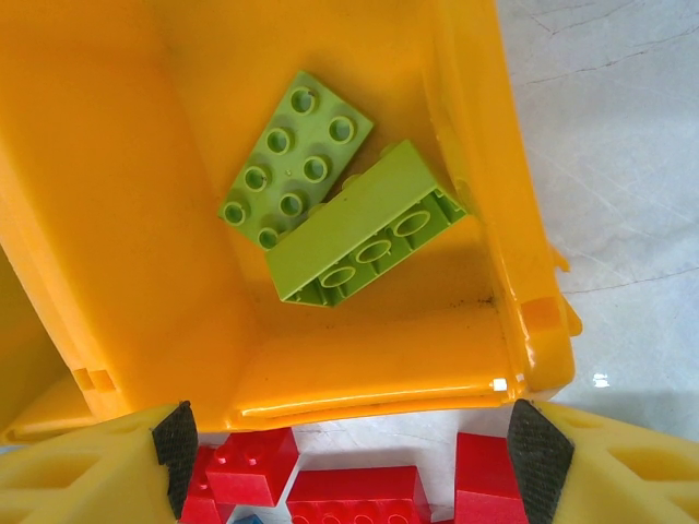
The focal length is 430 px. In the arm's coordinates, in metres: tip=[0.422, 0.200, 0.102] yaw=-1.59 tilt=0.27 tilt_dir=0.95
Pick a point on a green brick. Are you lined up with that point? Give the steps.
Green brick: pixel (394, 207)
Going straight down, the gripper lands at: (397, 288)
Offset right in the image ≈ 0.003 m
Offset up in the image ≈ 0.039 m
Image right, in the arm's axes = (cos(yaw), sin(yaw)) = (cos(-1.59), sin(-1.59)) = (-0.019, -1.000)
Image up, in the arm's axes = (-sin(yaw), cos(yaw)) = (1.000, -0.019)
Move = offset right * image right + offset up * image up = 0.003 * (-0.019, -1.000) + 0.039 * (1.000, -0.019) = (0.039, -0.004) m
Target = tip + move = (0.422, 0.200) + (0.039, -0.004) = (0.461, 0.196) m
Distance to move = sqrt(0.039^2 + (-0.004)^2) = 0.039 m
Lined up (within 0.02 m)? 0.039 >= 0.02, so no
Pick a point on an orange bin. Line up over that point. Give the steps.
Orange bin: pixel (137, 104)
Going straight down, the gripper lands at: (397, 288)
Offset right in the image ≈ -0.083 m
Offset up in the image ≈ 0.070 m
Image right, in the arm's axes = (cos(yaw), sin(yaw)) = (cos(-1.59), sin(-1.59)) = (-0.019, -1.000)
Image up, in the arm's axes = (-sin(yaw), cos(yaw)) = (1.000, -0.019)
Move = offset right * image right + offset up * image up = -0.083 * (-0.019, -1.000) + 0.070 * (1.000, -0.019) = (0.072, 0.082) m
Target = tip + move = (0.422, 0.200) + (0.072, 0.082) = (0.494, 0.282) m
Distance to move = sqrt(0.072^2 + 0.082^2) = 0.109 m
Lined up before the move (within 0.02 m)? 0.109 >= 0.02, so no
